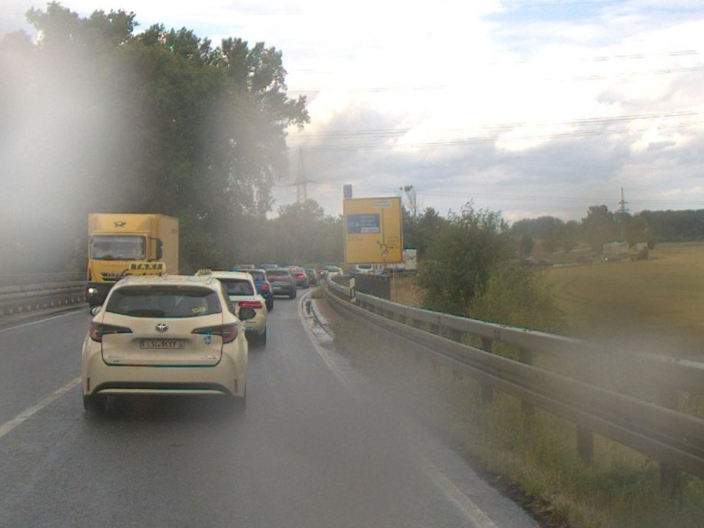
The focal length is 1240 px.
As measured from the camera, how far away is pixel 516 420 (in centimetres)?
1175

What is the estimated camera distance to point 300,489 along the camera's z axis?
28.6ft

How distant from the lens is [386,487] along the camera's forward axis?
8954mm

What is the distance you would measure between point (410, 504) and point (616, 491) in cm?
134

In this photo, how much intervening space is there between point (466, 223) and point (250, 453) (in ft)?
59.7

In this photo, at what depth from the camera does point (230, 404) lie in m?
12.7

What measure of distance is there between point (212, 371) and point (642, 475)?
4.84 metres

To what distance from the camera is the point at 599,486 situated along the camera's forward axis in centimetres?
881

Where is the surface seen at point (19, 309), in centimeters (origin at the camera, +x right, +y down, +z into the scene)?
(-1030, 134, 3776)

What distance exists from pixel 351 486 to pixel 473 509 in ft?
3.74

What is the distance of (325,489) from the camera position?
876 cm

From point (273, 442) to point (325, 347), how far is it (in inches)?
565

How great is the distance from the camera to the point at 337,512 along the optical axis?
25.4 feet

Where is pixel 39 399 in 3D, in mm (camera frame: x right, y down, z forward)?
(-3676, 1518, 14347)

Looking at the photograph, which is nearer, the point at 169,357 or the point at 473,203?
the point at 169,357

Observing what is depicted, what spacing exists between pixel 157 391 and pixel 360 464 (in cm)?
316

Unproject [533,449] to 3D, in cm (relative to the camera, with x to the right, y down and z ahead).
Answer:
(141, 138, 984)

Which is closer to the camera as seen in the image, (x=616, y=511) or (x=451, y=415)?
(x=616, y=511)

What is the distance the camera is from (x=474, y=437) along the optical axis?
11177 millimetres

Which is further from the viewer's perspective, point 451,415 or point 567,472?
point 451,415

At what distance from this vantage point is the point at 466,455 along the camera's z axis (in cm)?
1051

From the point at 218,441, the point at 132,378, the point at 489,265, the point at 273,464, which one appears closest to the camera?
the point at 273,464

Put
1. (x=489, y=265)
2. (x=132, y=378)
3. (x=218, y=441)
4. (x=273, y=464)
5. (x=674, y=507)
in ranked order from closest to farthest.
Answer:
(x=674, y=507) → (x=273, y=464) → (x=218, y=441) → (x=132, y=378) → (x=489, y=265)
